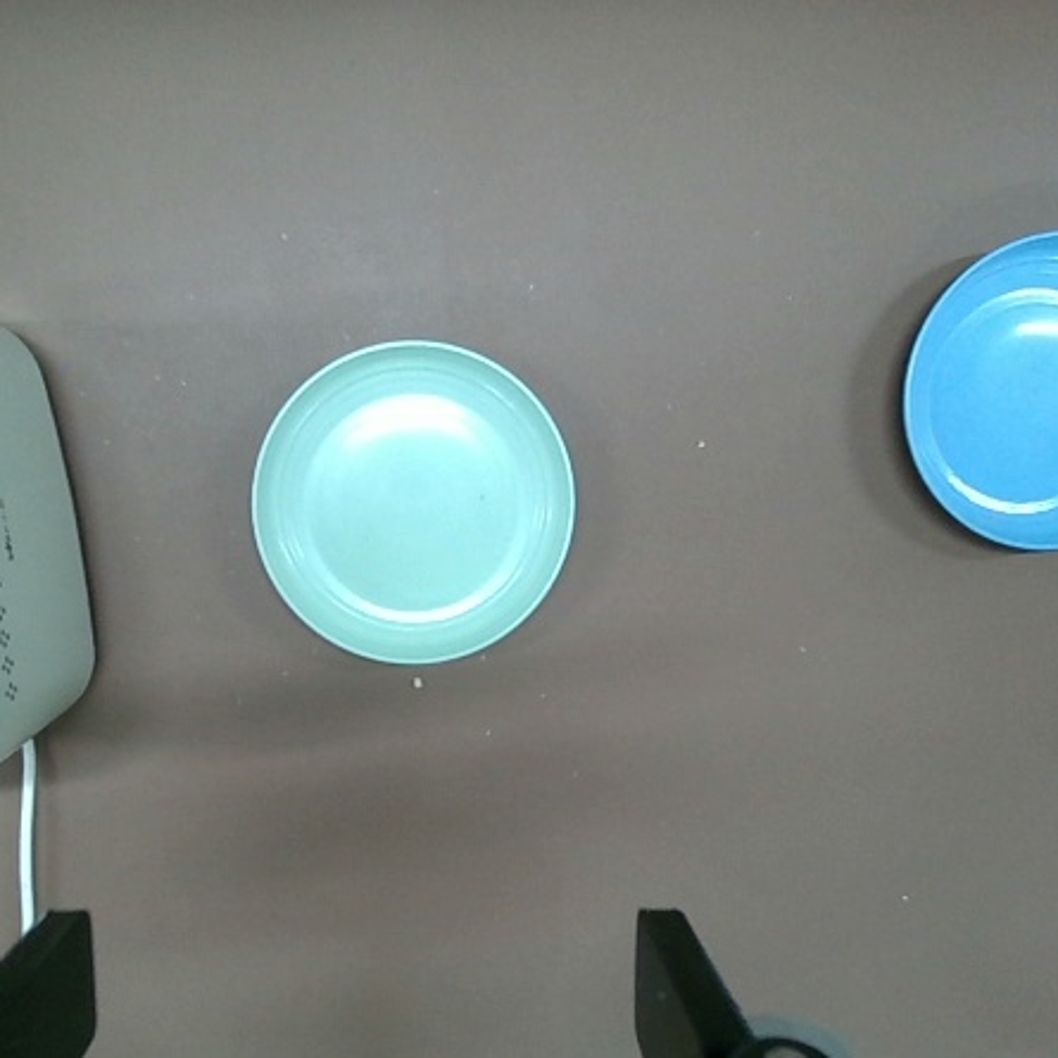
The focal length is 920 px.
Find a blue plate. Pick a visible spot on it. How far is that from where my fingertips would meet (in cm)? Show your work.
Where the fingertips would meet: at (368, 928), depth ≈ 16.4 cm
Blue plate: at (1044, 362), depth ≈ 58.7 cm
Forward = object depth - fingertip depth = 58.7 - 16.4 = 42.3 cm
Right of the fingertips ≈ 40.8 cm
Down from the fingertips ≈ -20.3 cm
Total distance = √(forward² + right² + down²) = √(42.3² + 40.8² + (-20.3)²) = 62.2 cm
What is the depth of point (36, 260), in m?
0.562
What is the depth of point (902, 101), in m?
0.572
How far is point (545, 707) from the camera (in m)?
0.614
